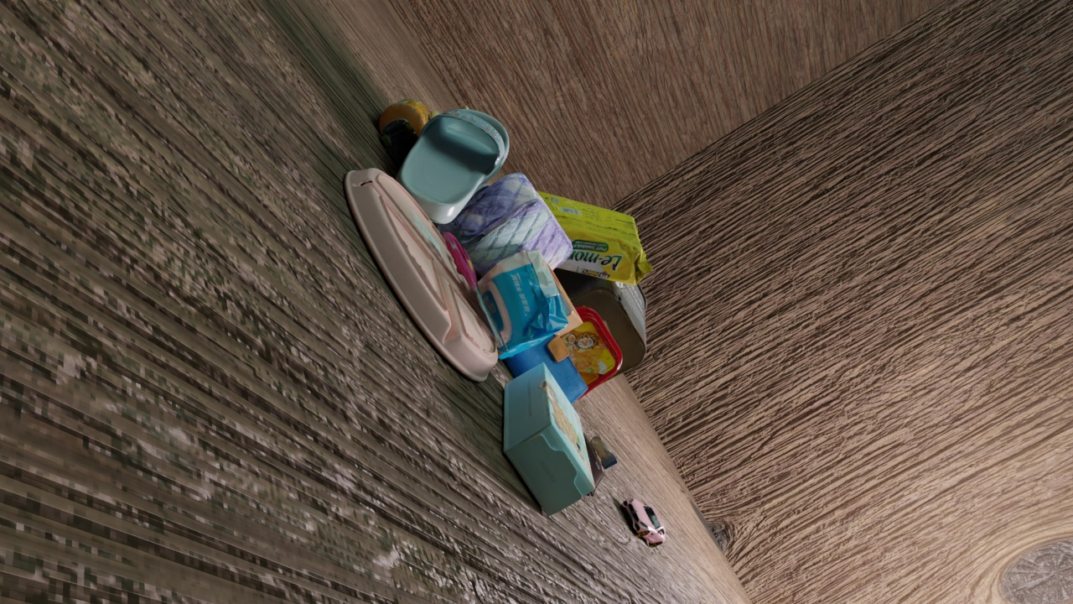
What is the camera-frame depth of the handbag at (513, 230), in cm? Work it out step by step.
Edges: (491, 183), (554, 268)
Physical size across the view ≈ 14.1 cm
Apparent size = √((554 − 491)² + (268 − 183)²) = 106 px
Focal length ≈ 770 px
Distance = focal length × physical size / apparent size = 770 × 14.1 / 106 = 102.4 cm
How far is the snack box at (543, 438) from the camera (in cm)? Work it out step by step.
Edges: (508, 382), (583, 497)
Physical size across the view ≈ 13.0 cm
Apparent size = √((583 − 508)² + (497 − 382)²) = 137 px
Distance = focal length × physical size / apparent size = 770 × 13.0 / 137 = 73.1 cm
